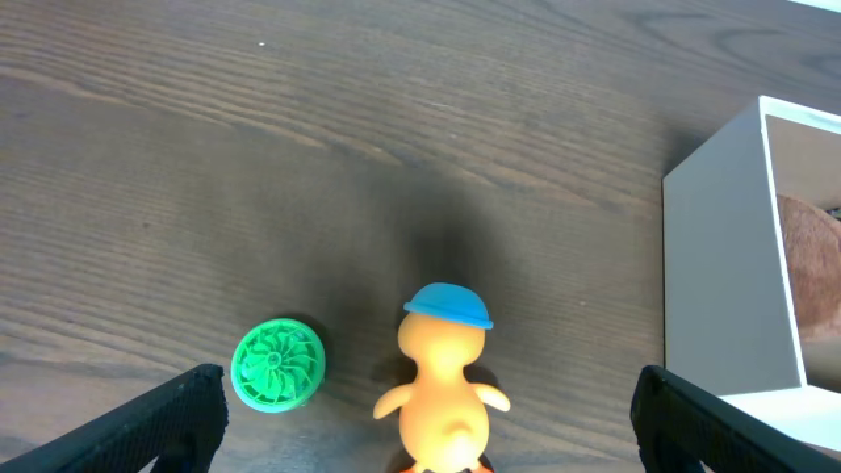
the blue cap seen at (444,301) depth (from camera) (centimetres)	25
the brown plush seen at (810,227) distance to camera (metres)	0.25
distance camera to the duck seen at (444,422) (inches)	9
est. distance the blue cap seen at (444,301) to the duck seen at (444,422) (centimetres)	6
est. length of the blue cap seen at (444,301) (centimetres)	4
